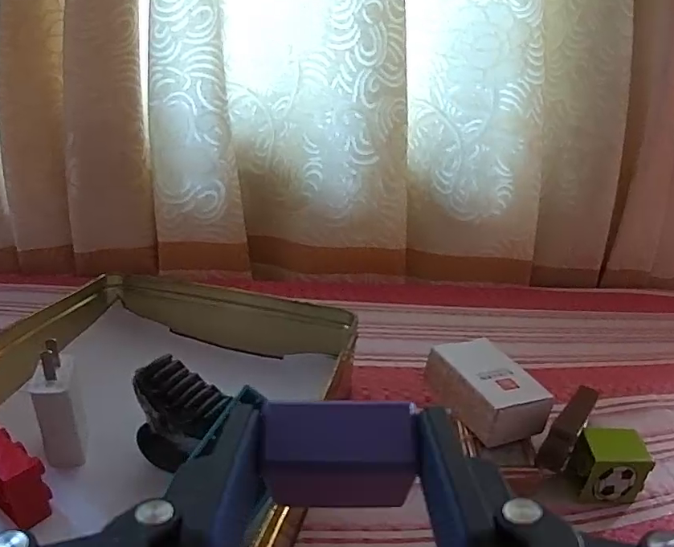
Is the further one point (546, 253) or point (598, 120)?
point (546, 253)

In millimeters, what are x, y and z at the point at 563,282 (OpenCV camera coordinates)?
(275, 9, 552)

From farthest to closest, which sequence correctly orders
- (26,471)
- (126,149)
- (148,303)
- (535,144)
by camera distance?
(535,144) > (126,149) > (148,303) > (26,471)

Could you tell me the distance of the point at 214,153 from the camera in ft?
1.42

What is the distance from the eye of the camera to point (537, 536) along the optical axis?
66 millimetres

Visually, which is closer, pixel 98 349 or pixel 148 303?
pixel 98 349

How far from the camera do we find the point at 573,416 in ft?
0.80

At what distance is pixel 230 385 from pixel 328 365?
0.07 metres

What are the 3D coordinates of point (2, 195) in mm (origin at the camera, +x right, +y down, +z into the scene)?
(-345, -84, 417)

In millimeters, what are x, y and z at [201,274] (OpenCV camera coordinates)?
(-137, 0, 483)

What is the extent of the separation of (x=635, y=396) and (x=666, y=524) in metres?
0.14

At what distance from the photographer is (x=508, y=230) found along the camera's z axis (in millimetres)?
508

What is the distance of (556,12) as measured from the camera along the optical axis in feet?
1.48

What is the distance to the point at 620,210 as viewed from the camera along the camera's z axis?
0.52 meters

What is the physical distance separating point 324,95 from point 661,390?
0.40 m

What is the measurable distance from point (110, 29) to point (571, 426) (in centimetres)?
46.8

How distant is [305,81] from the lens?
440 millimetres

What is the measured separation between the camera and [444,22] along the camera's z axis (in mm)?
429

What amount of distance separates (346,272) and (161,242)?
0.19 meters

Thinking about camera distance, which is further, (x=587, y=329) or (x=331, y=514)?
(x=587, y=329)

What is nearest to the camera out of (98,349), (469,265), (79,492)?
(79,492)

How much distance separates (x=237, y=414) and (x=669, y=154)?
59.9cm

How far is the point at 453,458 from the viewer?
9.2 centimetres
